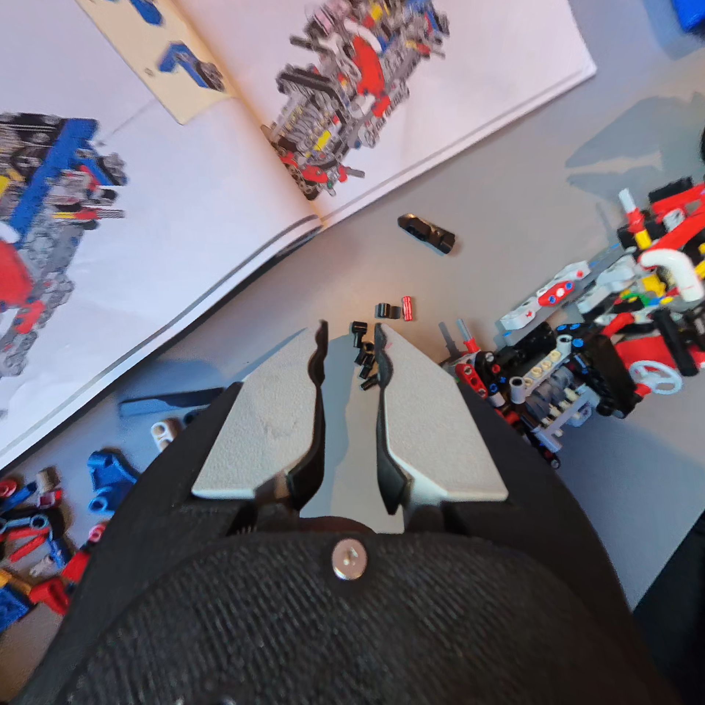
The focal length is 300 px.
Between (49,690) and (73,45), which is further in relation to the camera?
(73,45)

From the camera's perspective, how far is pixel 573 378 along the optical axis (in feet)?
0.577

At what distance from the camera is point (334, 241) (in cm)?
17.6

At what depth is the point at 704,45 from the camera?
0.244 metres

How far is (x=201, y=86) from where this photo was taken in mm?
134

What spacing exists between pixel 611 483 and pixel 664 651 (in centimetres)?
15.4

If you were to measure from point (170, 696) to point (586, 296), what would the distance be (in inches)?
10.77

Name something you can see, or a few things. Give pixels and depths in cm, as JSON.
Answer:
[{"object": "half-built car model", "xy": [591, 343], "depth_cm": 15.9}, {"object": "black connector", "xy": [387, 311], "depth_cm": 17.8}]

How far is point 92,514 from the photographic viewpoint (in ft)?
0.488

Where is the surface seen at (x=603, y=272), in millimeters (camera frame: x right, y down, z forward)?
(177, -57, 209)

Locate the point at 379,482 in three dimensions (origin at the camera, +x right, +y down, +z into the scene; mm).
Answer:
(7, 35, 81)

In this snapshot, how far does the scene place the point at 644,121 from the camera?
23.1 cm

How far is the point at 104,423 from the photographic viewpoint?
0.150 meters

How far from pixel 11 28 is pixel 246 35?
0.319 feet

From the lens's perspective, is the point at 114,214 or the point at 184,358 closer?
the point at 114,214

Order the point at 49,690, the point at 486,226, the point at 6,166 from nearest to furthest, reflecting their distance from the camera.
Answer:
the point at 49,690 < the point at 6,166 < the point at 486,226

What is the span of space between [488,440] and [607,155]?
0.903 ft

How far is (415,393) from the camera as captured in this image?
9.0 cm
